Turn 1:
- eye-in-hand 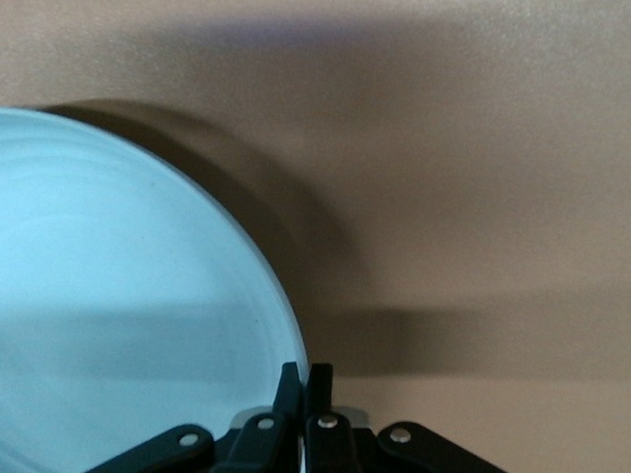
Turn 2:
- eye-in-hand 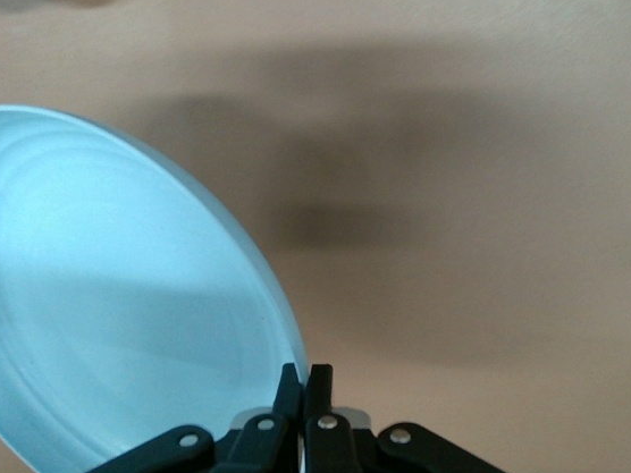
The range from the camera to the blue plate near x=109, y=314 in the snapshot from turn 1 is 18 cm.
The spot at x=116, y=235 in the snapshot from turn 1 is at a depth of 17 cm.
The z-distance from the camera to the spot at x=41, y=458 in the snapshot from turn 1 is 22 cm.
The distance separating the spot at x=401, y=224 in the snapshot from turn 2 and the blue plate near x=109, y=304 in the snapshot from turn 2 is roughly 19 cm.
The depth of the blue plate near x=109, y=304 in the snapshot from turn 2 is 19 cm.
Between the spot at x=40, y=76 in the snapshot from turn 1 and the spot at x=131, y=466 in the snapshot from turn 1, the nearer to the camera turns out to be the spot at x=131, y=466 in the snapshot from turn 1.
